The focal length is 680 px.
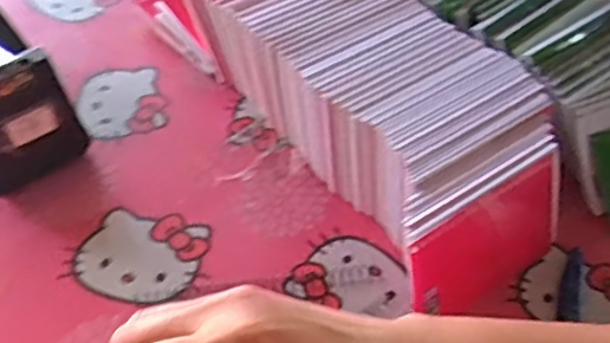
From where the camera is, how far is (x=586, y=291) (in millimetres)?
457

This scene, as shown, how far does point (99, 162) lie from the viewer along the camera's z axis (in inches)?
19.89

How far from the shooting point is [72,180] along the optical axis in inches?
19.33

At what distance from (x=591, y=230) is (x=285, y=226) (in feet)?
0.71

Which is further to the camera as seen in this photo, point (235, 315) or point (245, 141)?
point (245, 141)

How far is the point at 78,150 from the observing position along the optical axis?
19.63 inches

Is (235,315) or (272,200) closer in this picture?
(235,315)

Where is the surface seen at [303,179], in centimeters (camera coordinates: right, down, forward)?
(-0.1, 0.6, 50.7)

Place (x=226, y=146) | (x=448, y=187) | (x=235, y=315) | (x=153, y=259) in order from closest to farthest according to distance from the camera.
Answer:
(x=235, y=315), (x=448, y=187), (x=153, y=259), (x=226, y=146)

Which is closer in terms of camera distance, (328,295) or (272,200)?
(328,295)

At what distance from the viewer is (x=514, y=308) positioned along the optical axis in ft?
1.46

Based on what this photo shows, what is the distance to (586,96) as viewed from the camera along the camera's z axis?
0.50 m

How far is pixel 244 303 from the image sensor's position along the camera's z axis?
9.61 inches

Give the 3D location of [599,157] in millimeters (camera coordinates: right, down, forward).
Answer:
(215, -10, 496)

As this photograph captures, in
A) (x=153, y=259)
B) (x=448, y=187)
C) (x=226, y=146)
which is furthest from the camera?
(x=226, y=146)

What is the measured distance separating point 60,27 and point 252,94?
0.663 ft

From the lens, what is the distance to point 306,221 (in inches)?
18.87

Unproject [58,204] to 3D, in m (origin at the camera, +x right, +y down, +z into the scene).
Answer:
(-0.172, 0.023, 0.476)

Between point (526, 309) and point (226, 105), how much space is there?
0.902 feet

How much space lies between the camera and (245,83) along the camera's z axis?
550 millimetres

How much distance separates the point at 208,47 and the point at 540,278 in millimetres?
316

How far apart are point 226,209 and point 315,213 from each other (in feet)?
0.21

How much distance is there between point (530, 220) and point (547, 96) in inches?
3.54
